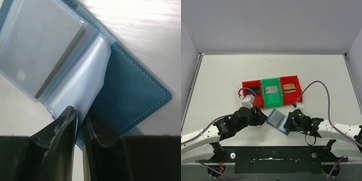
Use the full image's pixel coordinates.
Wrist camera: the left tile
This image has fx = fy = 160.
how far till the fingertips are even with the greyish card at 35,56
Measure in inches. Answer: 1.5 inches
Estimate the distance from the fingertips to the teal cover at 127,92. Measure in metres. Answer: 0.047 metres
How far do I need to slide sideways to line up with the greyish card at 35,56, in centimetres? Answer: left: 4.0 centimetres
